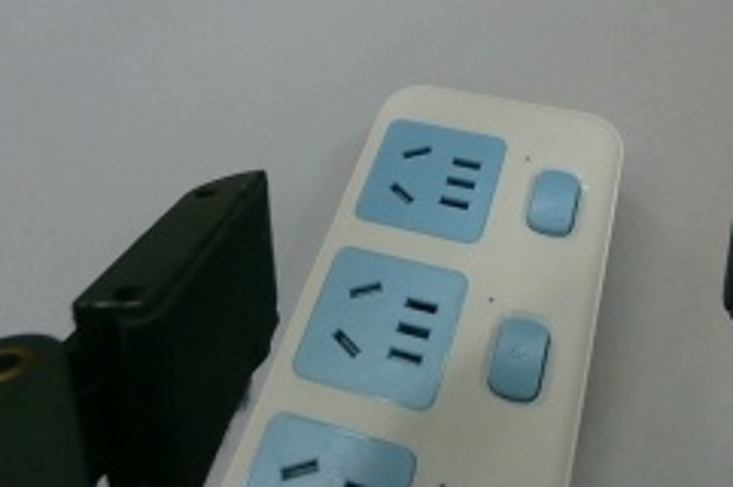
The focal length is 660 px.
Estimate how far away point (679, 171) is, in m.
0.21
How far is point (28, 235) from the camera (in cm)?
21.1
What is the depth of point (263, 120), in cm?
23.2
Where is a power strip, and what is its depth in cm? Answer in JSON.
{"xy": [412, 430], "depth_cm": 14.2}
